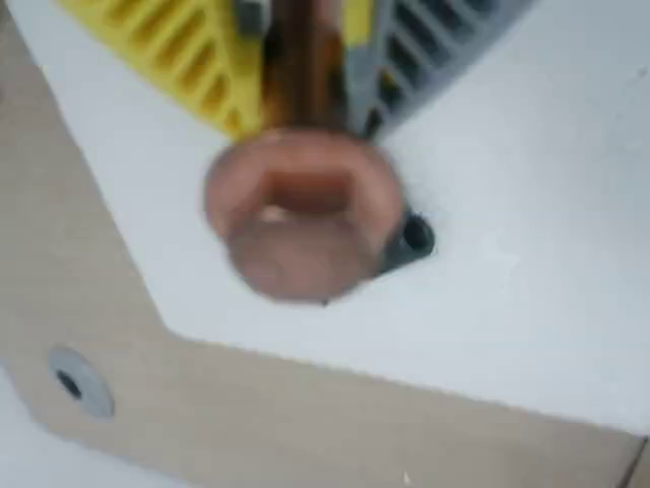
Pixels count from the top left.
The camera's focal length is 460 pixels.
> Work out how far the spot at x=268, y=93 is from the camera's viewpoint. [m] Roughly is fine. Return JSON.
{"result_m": 0.09}
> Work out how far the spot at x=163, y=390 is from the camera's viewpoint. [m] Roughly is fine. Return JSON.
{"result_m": 0.20}
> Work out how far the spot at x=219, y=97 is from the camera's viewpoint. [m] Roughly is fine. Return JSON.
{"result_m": 0.09}
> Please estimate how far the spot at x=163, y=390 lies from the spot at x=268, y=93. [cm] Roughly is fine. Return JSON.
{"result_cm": 16}
